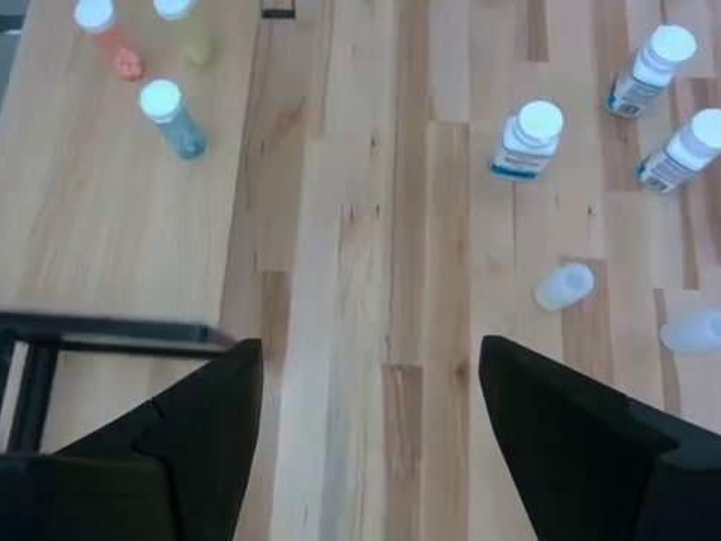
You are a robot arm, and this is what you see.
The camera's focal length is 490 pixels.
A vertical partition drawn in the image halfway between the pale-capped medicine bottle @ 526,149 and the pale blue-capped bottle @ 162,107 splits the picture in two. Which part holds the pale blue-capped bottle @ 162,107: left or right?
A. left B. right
A. left
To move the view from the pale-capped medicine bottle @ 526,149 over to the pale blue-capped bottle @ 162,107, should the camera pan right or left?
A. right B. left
B. left
